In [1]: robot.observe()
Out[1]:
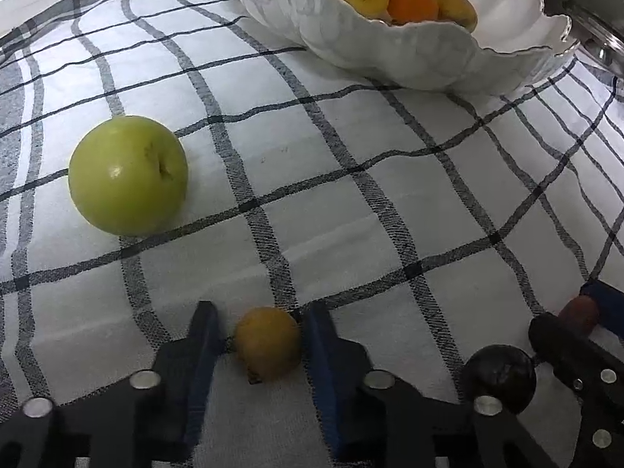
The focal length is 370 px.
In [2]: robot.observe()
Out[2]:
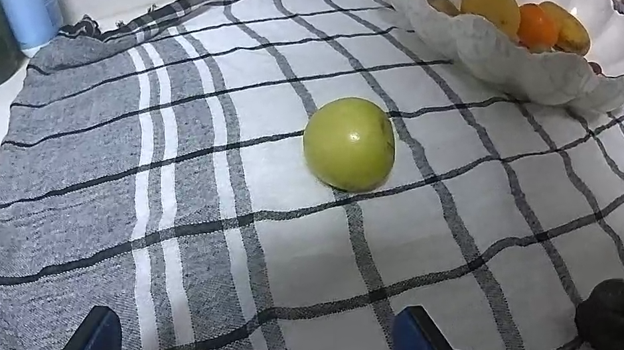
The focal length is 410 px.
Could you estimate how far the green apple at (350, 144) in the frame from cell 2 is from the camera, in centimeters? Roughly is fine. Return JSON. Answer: {"answer_cm": 19}
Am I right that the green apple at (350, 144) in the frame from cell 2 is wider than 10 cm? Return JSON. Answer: {"answer": false}
